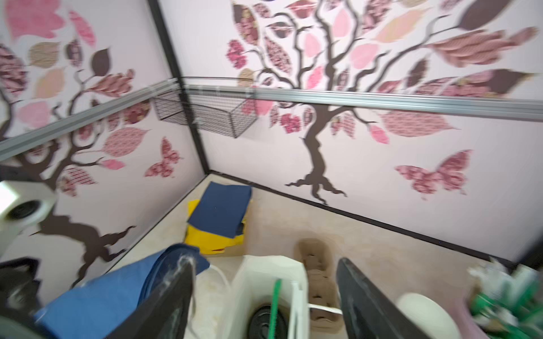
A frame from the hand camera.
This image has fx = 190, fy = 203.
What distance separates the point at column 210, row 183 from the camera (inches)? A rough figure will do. 32 in
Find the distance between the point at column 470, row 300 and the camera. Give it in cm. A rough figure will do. 36 cm
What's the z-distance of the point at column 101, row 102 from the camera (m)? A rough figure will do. 0.60 m
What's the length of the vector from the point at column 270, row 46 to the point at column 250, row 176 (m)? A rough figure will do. 0.54 m
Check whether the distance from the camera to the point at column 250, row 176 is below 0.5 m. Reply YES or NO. NO
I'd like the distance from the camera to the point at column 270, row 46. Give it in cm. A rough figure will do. 58 cm
